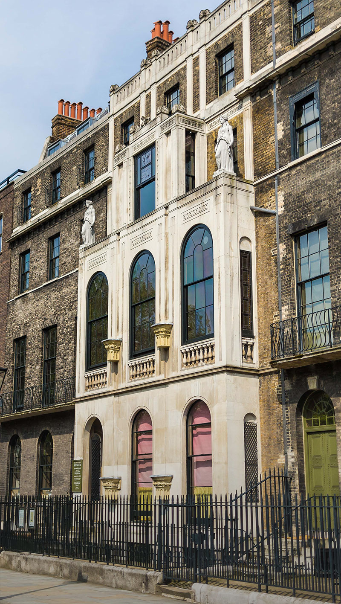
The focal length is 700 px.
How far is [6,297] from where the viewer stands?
107 feet

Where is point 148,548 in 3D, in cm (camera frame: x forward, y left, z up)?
(1427, 45, -503)

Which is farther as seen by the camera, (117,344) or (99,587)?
(117,344)

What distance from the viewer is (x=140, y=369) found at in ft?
67.4

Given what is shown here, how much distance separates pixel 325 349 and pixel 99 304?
32.9 ft

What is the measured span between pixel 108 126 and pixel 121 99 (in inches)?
50.1

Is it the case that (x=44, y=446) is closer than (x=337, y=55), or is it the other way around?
(x=337, y=55)

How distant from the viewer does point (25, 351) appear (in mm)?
30078

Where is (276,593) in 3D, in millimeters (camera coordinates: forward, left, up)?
(11406, -1736, -4763)

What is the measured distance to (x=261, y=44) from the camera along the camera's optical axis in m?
19.8

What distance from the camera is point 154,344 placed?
66.4 ft

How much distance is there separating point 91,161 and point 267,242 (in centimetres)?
1195

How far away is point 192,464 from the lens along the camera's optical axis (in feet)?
59.8

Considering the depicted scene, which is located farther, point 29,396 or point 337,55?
point 29,396

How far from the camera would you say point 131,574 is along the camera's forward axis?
14250 millimetres

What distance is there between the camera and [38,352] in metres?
28.8

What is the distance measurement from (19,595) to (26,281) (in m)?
19.4

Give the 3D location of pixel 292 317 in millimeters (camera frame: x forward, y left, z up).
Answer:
(17141, -2985, -392)

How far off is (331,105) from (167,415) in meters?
9.06

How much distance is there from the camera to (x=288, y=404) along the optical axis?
16.9 meters

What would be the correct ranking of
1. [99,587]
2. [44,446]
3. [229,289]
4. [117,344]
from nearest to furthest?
1. [99,587]
2. [229,289]
3. [117,344]
4. [44,446]

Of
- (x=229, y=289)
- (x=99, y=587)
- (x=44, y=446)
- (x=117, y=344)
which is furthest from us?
(x=44, y=446)

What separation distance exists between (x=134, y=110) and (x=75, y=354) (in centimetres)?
926
